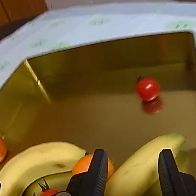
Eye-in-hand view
In three-dimensional space, how far apart are the surface at (x=174, y=177) and the surface at (x=69, y=123)?
A: 2 inches B: 8 inches C: 4 inches D: 15 inches
Answer: B: 8 inches
The surface at (x=174, y=177): more than 2 inches from the lens or not?
A: Yes B: No
Answer: A: Yes
From the camera, how far is the surface at (x=175, y=184)?
A: 2 inches B: 3 inches C: 6 inches D: 10 inches
Answer: B: 3 inches
What's the camera depth reading for the surface at (x=144, y=161)?
A: 7 inches B: 20 inches C: 4 inches D: 12 inches
Answer: A: 7 inches
How far off is the surface at (x=69, y=123) from whoever took this picture?
A: 11 inches B: 2 inches C: 3 inches D: 6 inches
Answer: A: 11 inches
